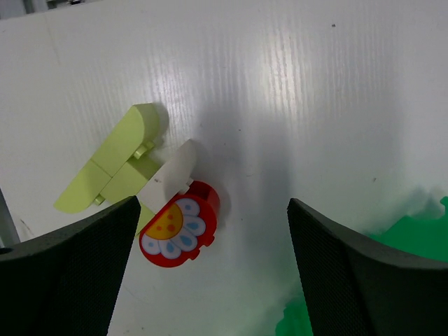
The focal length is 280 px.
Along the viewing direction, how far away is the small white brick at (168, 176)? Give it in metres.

Approximately 0.179 m.

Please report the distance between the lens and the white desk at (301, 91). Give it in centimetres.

It's roughly 18.8 cm from the lens.

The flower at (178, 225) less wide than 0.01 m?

no

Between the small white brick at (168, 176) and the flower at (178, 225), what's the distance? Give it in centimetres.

About 3.6 cm, straight-line.

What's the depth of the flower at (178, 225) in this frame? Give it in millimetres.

The depth is 188 mm.

